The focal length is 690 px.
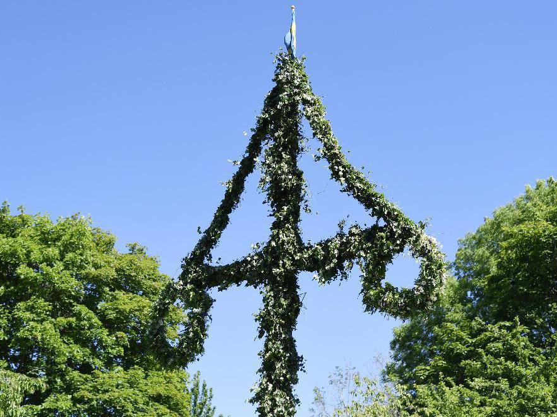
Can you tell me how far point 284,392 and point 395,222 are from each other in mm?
3248

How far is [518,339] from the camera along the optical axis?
852 inches

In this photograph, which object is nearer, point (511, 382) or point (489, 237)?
point (511, 382)

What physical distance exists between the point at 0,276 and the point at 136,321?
17.3ft

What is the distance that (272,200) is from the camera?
39.2 ft

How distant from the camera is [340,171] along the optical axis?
11.9 meters

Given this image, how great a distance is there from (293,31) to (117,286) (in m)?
17.6

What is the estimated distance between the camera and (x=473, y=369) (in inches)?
874

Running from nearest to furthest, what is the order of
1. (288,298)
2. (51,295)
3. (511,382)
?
(288,298), (511,382), (51,295)

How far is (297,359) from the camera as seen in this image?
10879 millimetres

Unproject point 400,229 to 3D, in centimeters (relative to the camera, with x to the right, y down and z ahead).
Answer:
(200, 34, 1119)

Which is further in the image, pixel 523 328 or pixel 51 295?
pixel 51 295

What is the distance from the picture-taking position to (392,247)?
36.7ft

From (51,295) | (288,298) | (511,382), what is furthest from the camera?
(51,295)

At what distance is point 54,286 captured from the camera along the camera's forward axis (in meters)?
25.3

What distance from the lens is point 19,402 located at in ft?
66.6

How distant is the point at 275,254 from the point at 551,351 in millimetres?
14063

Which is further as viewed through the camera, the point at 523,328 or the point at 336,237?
the point at 523,328

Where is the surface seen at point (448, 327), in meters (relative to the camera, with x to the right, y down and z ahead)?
(6.16, 4.33, 24.73)

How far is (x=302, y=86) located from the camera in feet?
41.2

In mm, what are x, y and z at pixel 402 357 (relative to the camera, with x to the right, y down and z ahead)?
(5219, 6305, 28799)

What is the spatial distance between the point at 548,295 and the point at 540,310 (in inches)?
26.3

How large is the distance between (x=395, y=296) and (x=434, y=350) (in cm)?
1627
